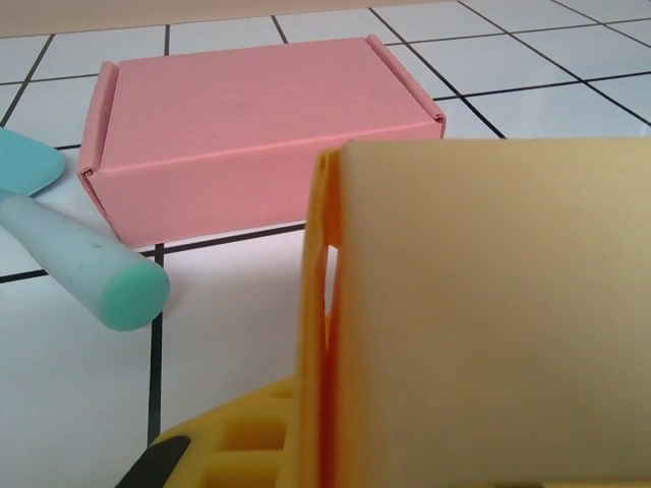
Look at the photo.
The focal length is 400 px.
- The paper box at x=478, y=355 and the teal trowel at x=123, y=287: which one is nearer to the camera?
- the paper box
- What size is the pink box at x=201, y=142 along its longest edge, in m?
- Around 0.153 metres long.
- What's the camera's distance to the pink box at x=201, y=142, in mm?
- Its depth is about 165 millimetres.
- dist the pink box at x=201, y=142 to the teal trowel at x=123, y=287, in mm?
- It comes to 68 millimetres.
